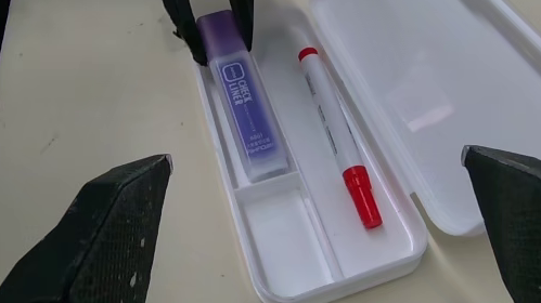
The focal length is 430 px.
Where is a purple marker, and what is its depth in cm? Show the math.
Location: (243, 96)
Edge pixels: (222, 101), (262, 88)
Size in pixels = √((262 - 222)² + (101 - 88)²) = 42 px
Real size ≈ 2.5 cm
Distance from the camera = focal length × real size / size in pixels = 430 × 2.5 / 42 = 25.6 cm
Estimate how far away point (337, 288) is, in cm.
20.3
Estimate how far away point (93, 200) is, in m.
0.072
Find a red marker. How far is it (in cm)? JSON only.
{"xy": [344, 147], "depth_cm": 24.2}
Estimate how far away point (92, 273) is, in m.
0.062
